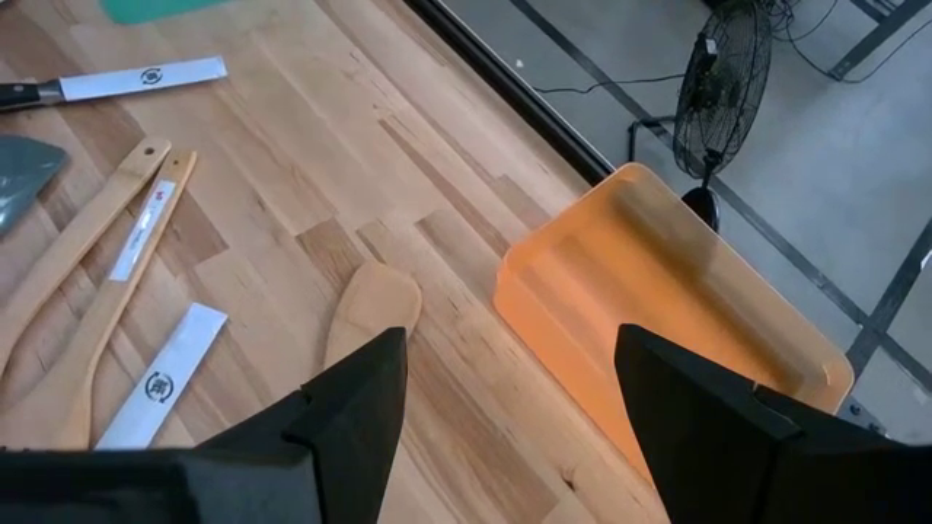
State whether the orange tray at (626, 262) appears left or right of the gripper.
right
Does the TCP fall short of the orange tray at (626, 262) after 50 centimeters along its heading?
no
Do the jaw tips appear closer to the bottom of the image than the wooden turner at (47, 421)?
no
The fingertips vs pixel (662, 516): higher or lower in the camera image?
higher
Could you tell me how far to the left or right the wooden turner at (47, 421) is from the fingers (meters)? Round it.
0.27 meters left
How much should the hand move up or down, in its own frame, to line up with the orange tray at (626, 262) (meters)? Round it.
0.11 meters down
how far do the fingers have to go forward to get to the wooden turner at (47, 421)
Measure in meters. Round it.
0.14 meters
